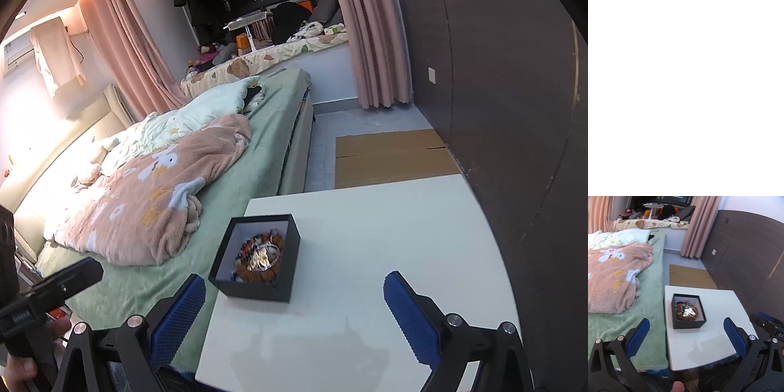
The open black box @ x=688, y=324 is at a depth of 29.4 cm.
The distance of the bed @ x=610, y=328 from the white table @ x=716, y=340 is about 39.4 cm.
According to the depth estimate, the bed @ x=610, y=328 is 22.7 cm from the camera.
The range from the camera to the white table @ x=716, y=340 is 31.5 cm.
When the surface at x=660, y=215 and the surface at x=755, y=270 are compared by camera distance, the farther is the surface at x=660, y=215.
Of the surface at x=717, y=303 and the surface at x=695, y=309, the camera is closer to the surface at x=695, y=309.
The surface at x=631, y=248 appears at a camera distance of 46.1 cm.
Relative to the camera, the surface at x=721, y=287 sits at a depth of 124.6 cm.
